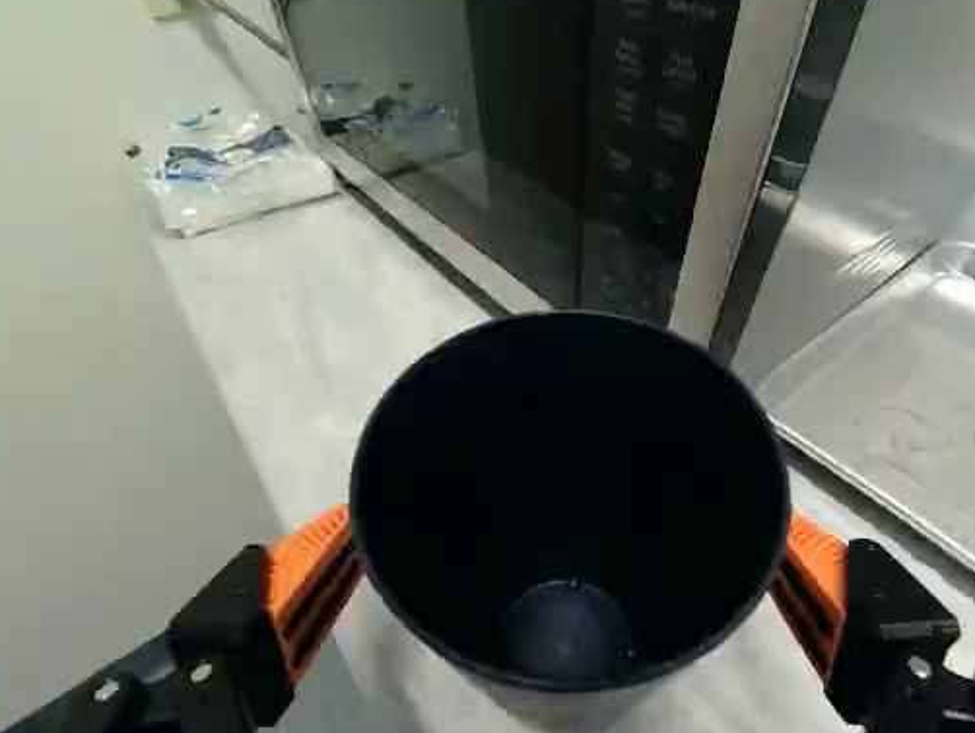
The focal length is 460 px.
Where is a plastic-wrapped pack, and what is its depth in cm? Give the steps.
Location: (224, 166)
Endpoints: (147, 189), (301, 142)
Size in pixels = √((301 − 147)² + (189 − 142)²) = 161 px
Physical size ≈ 16.3 cm
Distance = focal length × physical size / size in pixels = 460 × 16.3 / 161 = 46.6 cm
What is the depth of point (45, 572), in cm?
74.8
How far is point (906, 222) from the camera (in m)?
0.30
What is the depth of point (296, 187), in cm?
50.0
